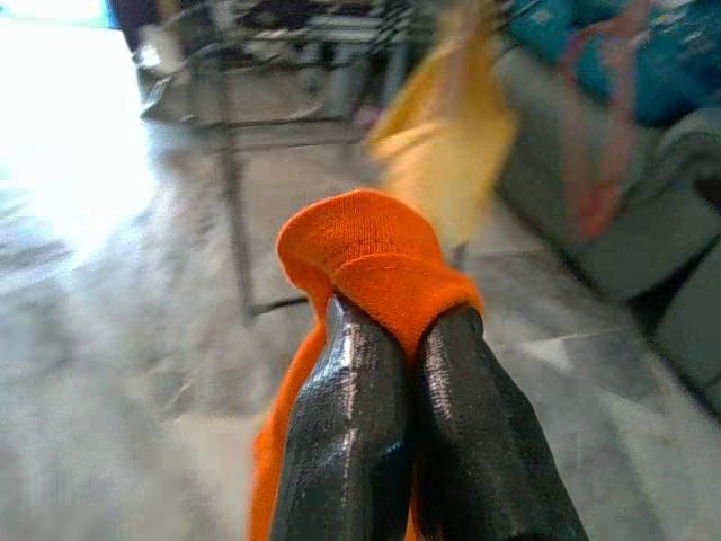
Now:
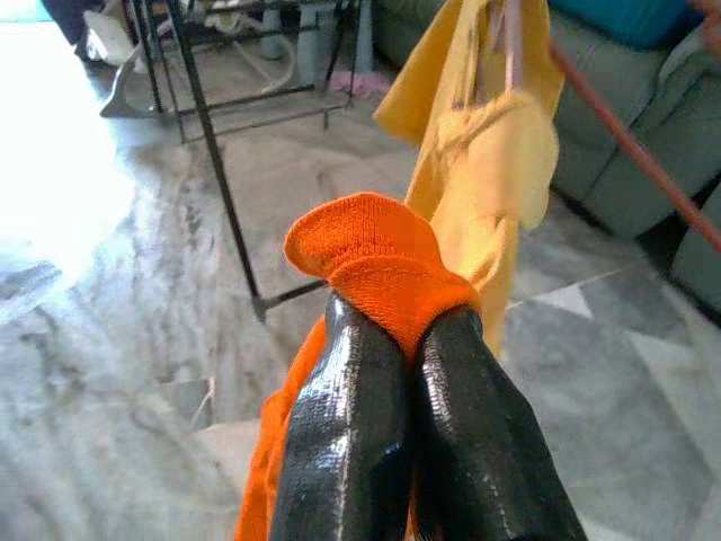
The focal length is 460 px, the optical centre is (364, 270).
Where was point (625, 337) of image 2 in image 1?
[602, 397]
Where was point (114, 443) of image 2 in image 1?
[89, 416]
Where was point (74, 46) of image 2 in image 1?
[133, 53]
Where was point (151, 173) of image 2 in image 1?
[175, 175]
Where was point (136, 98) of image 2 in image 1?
[176, 107]
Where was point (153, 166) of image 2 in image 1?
[178, 169]
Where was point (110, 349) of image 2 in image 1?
[102, 330]
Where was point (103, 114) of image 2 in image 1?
[142, 117]
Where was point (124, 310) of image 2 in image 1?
[123, 296]
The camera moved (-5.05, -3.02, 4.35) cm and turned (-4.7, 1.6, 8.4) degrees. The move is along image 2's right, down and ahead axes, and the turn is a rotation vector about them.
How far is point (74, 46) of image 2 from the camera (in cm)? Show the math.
Same point in image 1: (133, 53)
Lens distortion: small
Corrected for the turn = (133, 53) rotated by (4.7, -1.6, -8.4) degrees = (73, 41)
Disparity in y = 41 - 46 = -5 px, too small to triangulate
Depth by eye ≈ 141.3 cm
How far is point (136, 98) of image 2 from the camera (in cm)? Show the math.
Same point in image 1: (176, 107)
Lens distortion: small
Corrected for the turn = (176, 107) rotated by (4.7, -1.6, -8.4) degrees = (129, 93)
Disparity in x = 129 - 136 = -7 px, too small to triangulate
Depth by eye ≈ 129.6 cm
